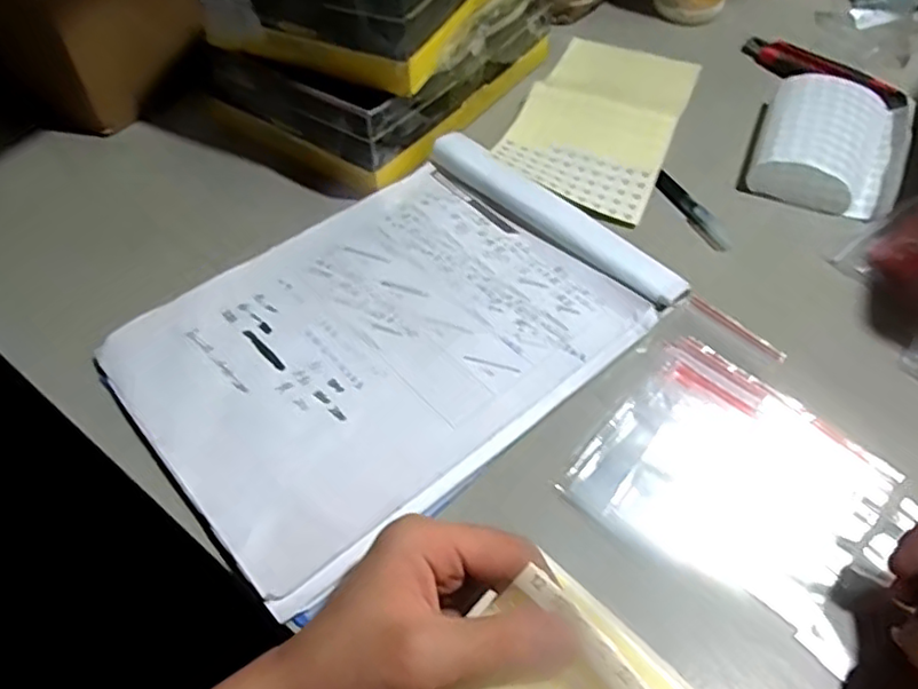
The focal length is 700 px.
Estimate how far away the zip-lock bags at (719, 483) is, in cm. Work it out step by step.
Edges: (612, 416), (881, 580)
Actual size ≈ 17.4 cm
Apparent size = √((881 - 612)² + (580 - 416)²) = 315 px
Depth = focal length × actual size / apparent size = 700 × 17.4 / 315 = 38.7 cm
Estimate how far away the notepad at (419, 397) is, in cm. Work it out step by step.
Edges: (194, 509), (568, 201)
Actual size ≈ 30.2 cm
Apparent size = √((568 - 194)² + (509 - 201)²) = 484 px
Depth = focal length × actual size / apparent size = 700 × 30.2 / 484 = 43.7 cm
